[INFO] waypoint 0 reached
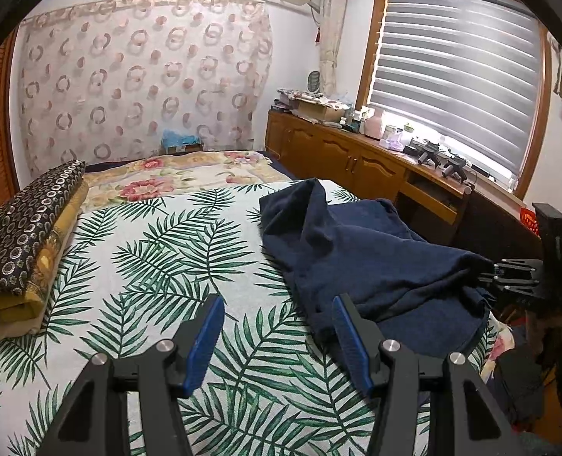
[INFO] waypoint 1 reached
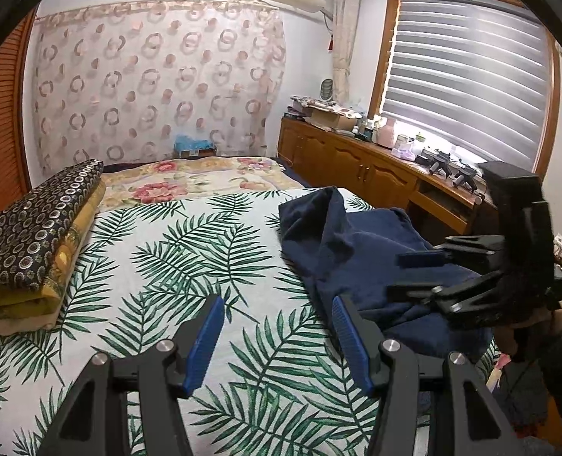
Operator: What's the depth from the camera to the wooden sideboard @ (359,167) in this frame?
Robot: 60.1 in.
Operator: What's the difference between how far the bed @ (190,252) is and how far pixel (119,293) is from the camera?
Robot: 3.0 in.
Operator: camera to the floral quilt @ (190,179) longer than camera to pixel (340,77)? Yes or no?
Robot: No.
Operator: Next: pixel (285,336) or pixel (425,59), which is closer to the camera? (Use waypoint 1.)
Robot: Pixel (285,336).
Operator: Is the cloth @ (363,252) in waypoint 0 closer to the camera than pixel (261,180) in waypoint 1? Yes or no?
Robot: Yes.
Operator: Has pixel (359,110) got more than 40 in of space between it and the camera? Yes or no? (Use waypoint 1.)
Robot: Yes.
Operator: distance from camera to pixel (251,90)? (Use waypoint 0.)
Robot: 75.5 in.
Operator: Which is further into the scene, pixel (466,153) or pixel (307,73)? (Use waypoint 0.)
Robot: Pixel (307,73).
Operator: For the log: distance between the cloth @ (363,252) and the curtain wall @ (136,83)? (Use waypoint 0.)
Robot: 80.0 in.
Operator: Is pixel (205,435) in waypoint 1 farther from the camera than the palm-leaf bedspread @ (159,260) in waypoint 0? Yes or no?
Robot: No.
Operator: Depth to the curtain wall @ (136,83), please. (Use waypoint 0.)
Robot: 53.3 in.
